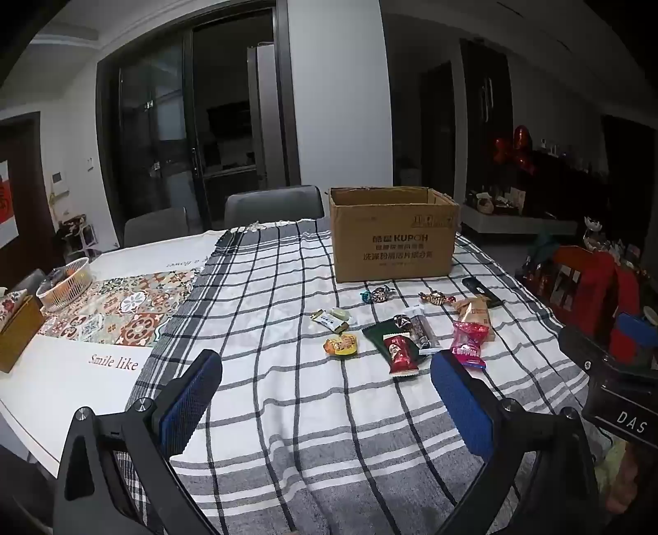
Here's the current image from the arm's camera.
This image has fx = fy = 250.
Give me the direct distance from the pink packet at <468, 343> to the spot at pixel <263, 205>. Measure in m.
0.81 m
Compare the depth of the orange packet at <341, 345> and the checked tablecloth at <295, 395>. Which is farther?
the orange packet
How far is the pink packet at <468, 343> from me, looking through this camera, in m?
0.28 m
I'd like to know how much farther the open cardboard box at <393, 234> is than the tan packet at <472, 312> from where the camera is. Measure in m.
0.10 m
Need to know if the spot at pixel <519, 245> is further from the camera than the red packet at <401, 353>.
yes
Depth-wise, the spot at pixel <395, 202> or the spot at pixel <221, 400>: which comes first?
the spot at pixel <221, 400>
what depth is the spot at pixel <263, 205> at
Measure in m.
0.88 m
